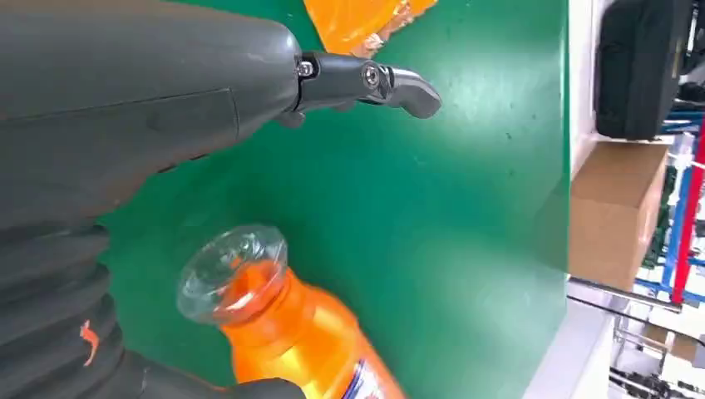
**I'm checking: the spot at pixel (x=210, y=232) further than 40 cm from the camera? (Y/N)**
N.

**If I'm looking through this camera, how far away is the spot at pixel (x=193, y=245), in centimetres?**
19.9 cm.

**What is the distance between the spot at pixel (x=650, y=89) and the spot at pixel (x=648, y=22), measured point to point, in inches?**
4.5 in.

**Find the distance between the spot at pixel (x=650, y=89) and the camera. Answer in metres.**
0.636 m.

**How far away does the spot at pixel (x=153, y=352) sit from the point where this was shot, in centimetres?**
19.4 cm.

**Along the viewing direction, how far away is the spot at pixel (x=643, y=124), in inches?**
26.3 in.

